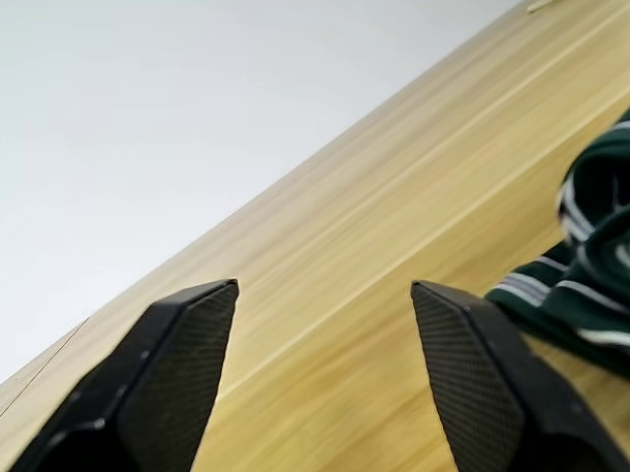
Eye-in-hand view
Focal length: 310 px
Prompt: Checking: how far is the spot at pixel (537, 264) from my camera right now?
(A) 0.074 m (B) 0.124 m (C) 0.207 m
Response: B

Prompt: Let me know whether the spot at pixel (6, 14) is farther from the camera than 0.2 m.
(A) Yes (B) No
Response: A

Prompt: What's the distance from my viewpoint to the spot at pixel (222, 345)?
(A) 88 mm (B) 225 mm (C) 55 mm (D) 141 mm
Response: A

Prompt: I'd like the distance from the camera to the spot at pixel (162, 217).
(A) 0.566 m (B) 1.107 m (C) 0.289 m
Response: A

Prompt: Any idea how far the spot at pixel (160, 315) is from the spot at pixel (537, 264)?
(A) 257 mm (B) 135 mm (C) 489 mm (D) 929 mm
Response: B

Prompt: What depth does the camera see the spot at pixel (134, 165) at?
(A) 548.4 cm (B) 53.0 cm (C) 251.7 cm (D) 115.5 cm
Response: B

